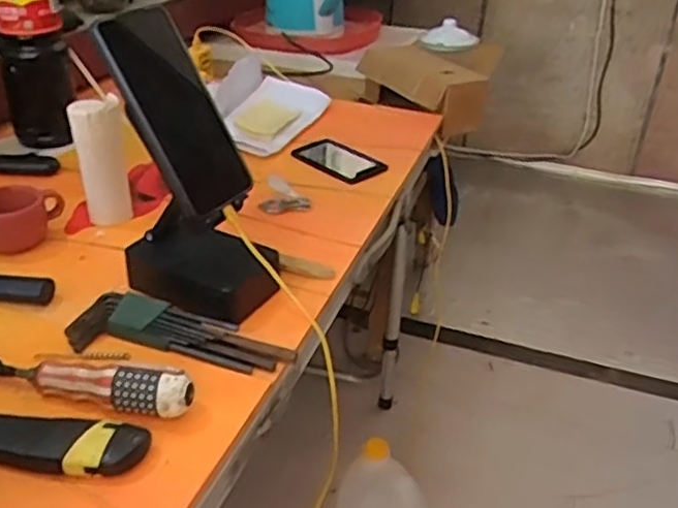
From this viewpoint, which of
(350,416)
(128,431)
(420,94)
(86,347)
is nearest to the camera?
(128,431)

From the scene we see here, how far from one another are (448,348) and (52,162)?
86.6cm

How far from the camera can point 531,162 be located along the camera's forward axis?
85.08 inches

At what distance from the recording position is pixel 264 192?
75.9 cm

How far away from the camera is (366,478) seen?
85.0cm

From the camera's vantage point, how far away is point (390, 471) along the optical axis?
0.851 meters

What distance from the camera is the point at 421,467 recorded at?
1207mm

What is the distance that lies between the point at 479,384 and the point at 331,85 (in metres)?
0.620

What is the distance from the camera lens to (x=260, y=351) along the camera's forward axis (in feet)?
1.760

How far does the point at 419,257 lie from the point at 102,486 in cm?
122.8

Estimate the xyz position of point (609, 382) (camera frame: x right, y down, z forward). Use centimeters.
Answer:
(50.0, 23.8, 132.5)

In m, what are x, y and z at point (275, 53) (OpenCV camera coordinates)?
(-0.115, -0.364, 1.279)

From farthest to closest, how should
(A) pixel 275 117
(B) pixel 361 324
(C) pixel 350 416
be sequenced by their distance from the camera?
(B) pixel 361 324 > (C) pixel 350 416 > (A) pixel 275 117

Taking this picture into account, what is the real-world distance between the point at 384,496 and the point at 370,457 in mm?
47

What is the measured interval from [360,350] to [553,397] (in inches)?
14.74

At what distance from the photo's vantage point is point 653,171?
6.700ft

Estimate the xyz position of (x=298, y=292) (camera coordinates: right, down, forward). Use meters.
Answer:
(-0.036, 0.034, 0.619)

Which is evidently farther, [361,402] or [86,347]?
[361,402]

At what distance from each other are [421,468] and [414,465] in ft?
0.043

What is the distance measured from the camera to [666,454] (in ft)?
3.849

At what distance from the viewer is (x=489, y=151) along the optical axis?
2.197 metres

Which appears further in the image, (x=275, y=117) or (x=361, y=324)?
(x=361, y=324)

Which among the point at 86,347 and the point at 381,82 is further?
the point at 381,82
